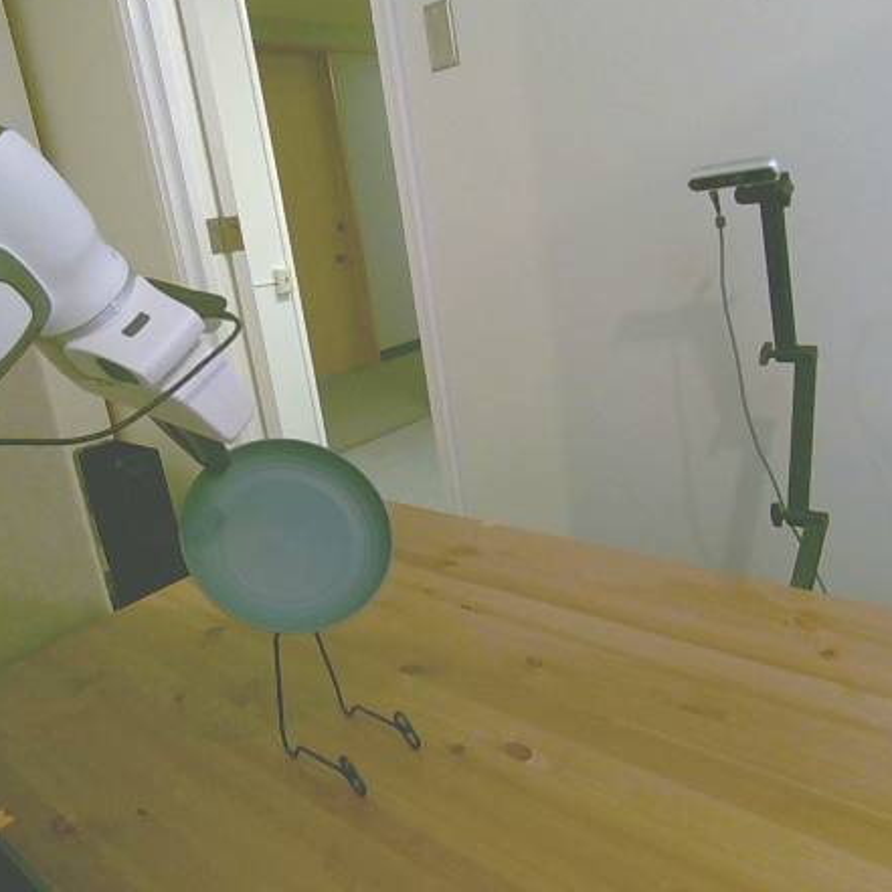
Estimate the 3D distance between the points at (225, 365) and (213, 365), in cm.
1.0
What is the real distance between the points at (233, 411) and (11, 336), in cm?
15.9
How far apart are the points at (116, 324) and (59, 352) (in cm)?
4.5
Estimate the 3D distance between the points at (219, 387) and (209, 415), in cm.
2.2
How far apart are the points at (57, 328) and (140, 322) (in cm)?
5.3
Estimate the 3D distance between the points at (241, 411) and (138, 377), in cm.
8.4
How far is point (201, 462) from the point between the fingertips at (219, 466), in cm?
2.2
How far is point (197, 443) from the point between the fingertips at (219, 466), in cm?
5.7
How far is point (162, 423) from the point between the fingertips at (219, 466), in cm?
7.4
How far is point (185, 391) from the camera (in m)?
0.57
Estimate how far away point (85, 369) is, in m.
0.57
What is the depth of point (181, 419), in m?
0.62
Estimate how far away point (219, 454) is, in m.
0.72
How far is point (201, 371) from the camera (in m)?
0.58
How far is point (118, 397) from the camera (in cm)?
66.5
